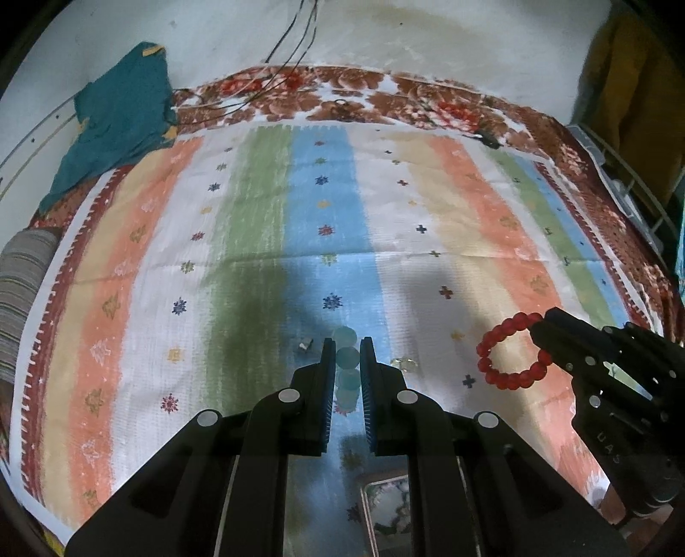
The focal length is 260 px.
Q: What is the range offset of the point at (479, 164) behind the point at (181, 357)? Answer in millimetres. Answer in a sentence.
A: It's 290 millimeters farther away.
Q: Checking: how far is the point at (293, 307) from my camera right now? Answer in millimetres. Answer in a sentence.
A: The depth is 293 millimeters.
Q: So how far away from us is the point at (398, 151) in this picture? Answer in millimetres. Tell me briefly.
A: Depth: 502 millimeters.
